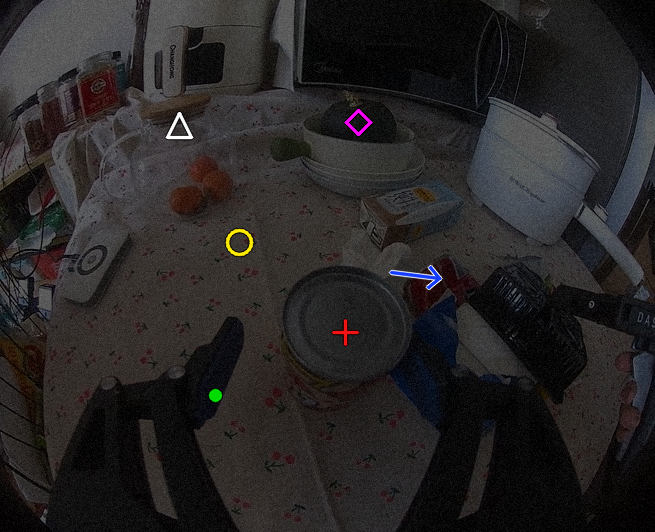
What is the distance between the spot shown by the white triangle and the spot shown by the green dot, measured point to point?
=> Looks like 24.5 cm.
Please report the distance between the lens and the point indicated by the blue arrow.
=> It's roughly 17.3 cm from the lens.
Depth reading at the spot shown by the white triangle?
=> 20.0 cm.
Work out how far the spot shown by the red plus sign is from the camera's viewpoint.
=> 8.2 cm from the camera.
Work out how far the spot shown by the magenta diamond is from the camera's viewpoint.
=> I'd say 26.4 cm.
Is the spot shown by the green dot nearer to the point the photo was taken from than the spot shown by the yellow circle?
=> yes
